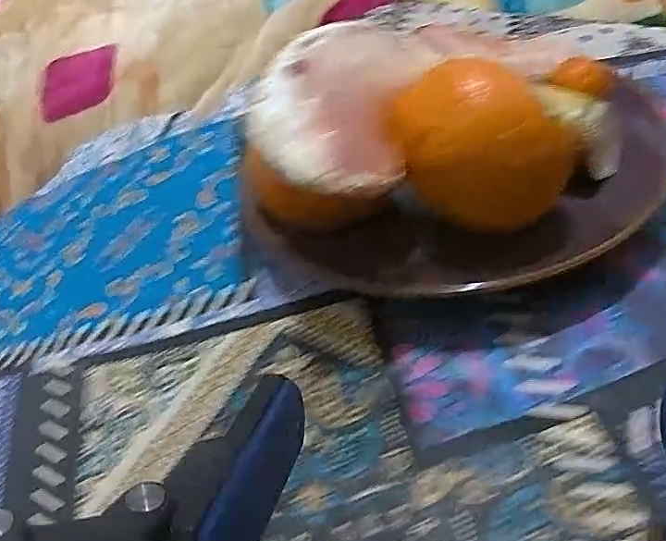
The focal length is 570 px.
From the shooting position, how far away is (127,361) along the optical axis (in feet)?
0.720

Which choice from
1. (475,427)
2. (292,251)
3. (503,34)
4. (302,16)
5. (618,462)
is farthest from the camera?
(302,16)

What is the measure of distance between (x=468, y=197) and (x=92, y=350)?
167mm

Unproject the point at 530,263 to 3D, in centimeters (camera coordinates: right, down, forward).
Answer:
(6.8, -0.2, 18.8)

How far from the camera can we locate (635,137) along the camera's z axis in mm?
224

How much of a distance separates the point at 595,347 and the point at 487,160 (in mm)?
72

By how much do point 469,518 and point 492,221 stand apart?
3.82 inches

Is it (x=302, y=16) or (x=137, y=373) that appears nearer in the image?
(x=137, y=373)

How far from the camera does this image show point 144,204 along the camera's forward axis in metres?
0.292

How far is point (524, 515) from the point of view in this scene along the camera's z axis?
0.141 metres

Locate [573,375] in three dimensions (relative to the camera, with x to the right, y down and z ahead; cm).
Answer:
(7.5, 3.5, 16.9)

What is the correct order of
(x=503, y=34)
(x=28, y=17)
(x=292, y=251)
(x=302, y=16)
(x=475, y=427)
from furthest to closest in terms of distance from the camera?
(x=28, y=17) > (x=302, y=16) > (x=503, y=34) > (x=292, y=251) > (x=475, y=427)

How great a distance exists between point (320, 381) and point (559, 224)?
0.354ft

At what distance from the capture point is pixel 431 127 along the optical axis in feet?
0.583

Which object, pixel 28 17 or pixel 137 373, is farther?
pixel 28 17

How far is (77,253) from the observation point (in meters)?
0.279

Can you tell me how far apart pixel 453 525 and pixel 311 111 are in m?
0.130

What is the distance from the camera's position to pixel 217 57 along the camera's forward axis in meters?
0.514

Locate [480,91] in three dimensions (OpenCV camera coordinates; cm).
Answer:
(4.6, -5.8, 17.4)

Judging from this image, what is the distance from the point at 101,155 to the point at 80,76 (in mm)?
149

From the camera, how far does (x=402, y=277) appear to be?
196 mm

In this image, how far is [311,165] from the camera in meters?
0.164

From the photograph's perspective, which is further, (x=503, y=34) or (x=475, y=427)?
(x=503, y=34)
